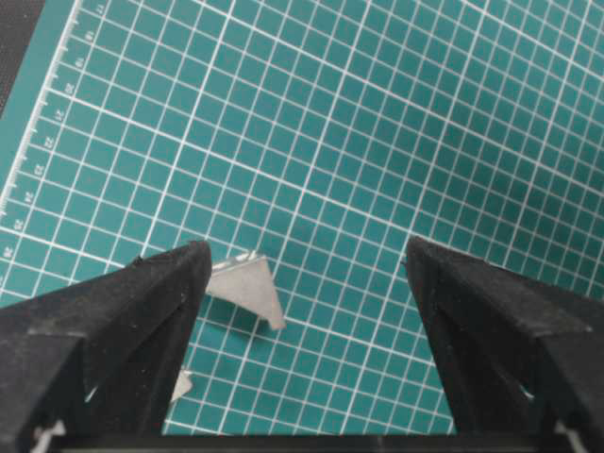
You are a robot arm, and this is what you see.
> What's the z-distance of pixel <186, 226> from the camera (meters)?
roughly 0.224 m
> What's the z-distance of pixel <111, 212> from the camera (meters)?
roughly 0.216 m
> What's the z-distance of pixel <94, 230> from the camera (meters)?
roughly 0.215 m
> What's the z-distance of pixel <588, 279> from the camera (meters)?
roughly 0.282 m
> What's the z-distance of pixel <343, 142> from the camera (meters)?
roughly 0.240 m
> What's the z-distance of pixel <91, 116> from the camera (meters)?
roughly 0.211 m
